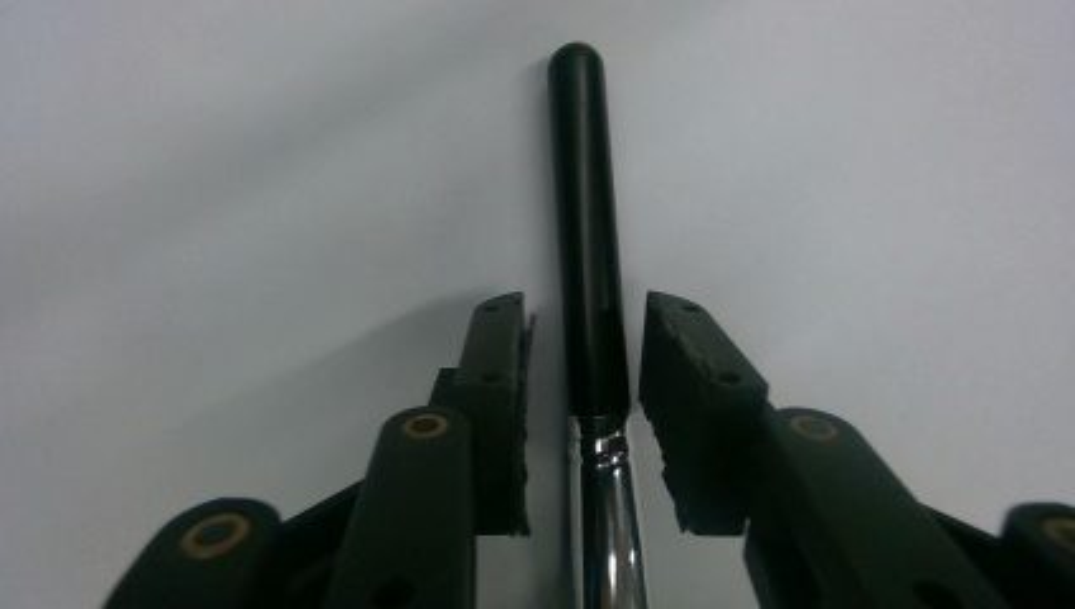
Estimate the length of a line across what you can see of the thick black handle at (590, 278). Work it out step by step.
Physical size ≈ 6.5 cm
Endpoints: (572, 44), (601, 416)
Size in pixels = √((601 − 572)² + (416 − 44)²) = 373 px
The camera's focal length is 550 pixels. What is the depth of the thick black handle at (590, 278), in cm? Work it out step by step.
Distance = focal length × physical size / size in pixels = 550 × 6.5 / 373 = 9.6 cm
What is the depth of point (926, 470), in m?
0.115
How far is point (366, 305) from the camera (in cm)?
11.3
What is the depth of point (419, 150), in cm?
11.7
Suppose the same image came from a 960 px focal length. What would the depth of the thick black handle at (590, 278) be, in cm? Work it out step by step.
Distance = focal length × physical size / size in pixels = 960 × 6.5 / 373 = 16.7 cm
